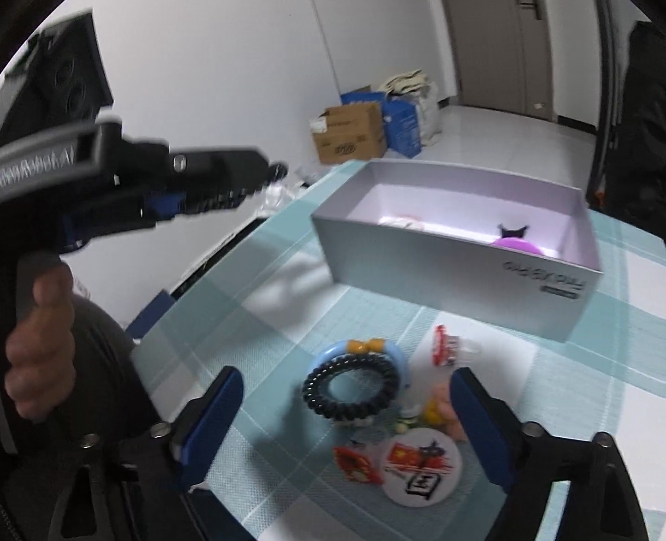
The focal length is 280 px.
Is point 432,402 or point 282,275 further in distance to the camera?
point 282,275

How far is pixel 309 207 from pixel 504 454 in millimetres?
305

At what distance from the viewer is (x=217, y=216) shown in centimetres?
98.8

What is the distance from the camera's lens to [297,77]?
0.996 metres

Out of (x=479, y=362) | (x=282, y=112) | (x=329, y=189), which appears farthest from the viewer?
(x=282, y=112)

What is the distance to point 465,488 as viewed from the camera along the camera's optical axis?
9.6 centimetres

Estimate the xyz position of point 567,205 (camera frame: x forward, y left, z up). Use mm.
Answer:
(157, -176, 54)

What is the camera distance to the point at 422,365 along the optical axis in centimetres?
15.6

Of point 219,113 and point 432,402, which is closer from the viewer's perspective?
point 432,402

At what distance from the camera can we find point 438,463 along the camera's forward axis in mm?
105

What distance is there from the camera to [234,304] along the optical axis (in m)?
0.237

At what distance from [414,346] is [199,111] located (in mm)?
993

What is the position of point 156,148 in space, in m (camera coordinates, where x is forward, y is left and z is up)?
(0.079, 0.062, 0.044)

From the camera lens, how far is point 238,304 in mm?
236

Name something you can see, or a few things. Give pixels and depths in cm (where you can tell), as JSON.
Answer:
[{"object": "light blue ring", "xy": [399, 358]}, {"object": "round white badge", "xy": [420, 471], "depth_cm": 10.5}]

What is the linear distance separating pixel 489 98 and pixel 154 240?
2486 millimetres

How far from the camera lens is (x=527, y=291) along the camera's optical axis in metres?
0.129

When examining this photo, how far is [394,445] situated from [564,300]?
0.120m
